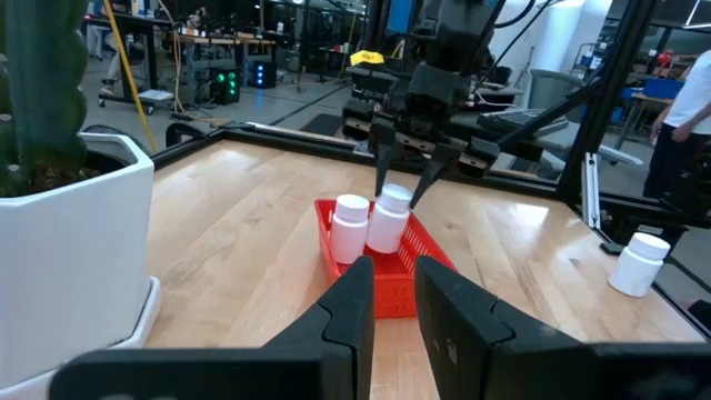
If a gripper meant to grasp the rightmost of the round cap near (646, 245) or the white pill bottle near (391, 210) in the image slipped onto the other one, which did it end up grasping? the white pill bottle
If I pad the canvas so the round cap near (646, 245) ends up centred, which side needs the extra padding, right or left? right
